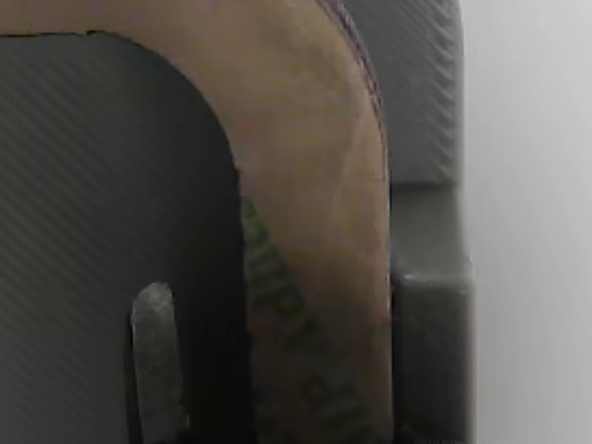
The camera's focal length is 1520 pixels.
I need to know which is nearer the camera, the spot at pixel (545, 9) or the spot at pixel (48, 386). Answer in a sentence.
I'd say the spot at pixel (48, 386).
What's the distance from my viewpoint to the spot at pixel (421, 90)? Tell me briefly.
Depth: 0.134 m.
which is nearer, the spot at pixel (70, 436) or the spot at pixel (536, 364)
Answer in a sentence.
The spot at pixel (70, 436) is closer to the camera.
For this image, determine the depth of the spot at pixel (418, 170). Tell me briefly.
Close to 0.136 m.
